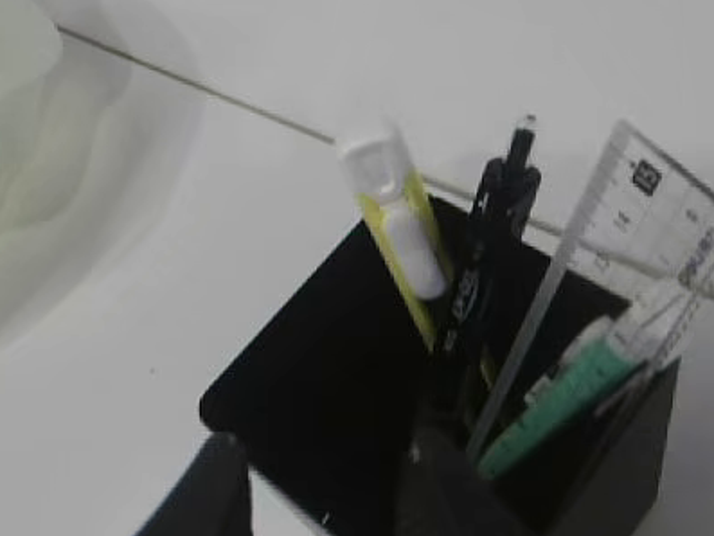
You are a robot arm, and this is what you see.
The estimated depth of the yellow-and-white knife at (396, 243) from the camera is 19.8 centimeters.
For the fingers to line up with the yellow-and-white knife at (396, 243), the hand should shift 1.9 centimeters to the right.
